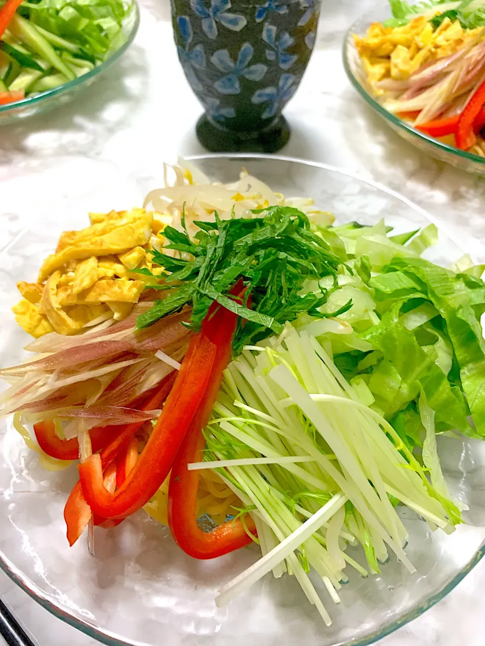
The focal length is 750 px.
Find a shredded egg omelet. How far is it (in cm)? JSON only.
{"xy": [91, 273], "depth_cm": 34.1}
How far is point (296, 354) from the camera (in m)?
0.302
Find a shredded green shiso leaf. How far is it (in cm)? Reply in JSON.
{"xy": [253, 261], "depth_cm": 31.4}
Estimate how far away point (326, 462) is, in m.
0.296
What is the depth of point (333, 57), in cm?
57.5
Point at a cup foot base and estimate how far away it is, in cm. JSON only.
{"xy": [241, 143], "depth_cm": 47.5}
